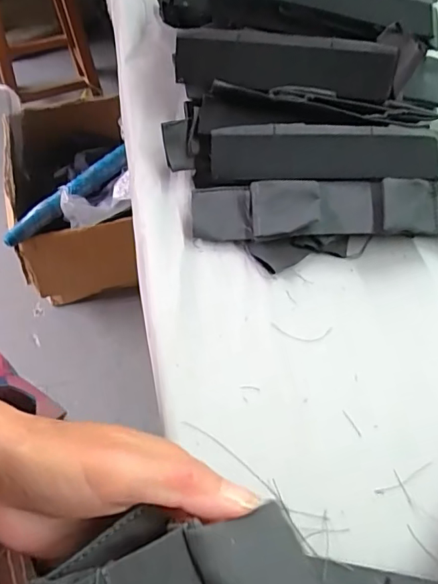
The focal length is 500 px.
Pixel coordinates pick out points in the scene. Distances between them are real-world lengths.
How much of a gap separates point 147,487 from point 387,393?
0.214 meters

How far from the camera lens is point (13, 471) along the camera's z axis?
209 mm

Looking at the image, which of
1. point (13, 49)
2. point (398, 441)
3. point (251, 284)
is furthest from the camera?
point (13, 49)

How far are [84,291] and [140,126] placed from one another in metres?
0.730

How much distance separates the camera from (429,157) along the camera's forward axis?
0.403 meters

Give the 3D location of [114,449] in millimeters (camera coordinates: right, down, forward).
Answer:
(-43, 64, 208)

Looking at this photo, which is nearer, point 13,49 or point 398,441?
point 398,441

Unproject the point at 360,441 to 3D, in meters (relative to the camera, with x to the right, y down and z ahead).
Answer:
(0.094, 0.099, 0.339)

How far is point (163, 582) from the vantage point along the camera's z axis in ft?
0.632

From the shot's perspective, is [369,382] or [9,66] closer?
[369,382]

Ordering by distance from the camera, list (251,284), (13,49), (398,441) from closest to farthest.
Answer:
(398,441) < (251,284) < (13,49)

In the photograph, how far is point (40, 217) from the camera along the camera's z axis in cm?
96.7

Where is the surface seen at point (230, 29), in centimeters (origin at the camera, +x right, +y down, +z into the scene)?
(1.0, -23.0, 42.1)

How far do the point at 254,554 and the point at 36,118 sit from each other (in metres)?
1.227

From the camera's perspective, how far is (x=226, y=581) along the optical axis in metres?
0.189

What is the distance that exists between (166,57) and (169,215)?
0.694ft

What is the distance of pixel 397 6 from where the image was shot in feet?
1.380

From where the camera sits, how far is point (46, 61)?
1.638 meters

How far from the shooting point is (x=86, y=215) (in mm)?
974

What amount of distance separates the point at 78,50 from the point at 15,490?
1.595 m

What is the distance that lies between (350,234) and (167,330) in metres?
0.168

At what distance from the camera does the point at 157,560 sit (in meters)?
0.192

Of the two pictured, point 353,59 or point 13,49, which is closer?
point 353,59
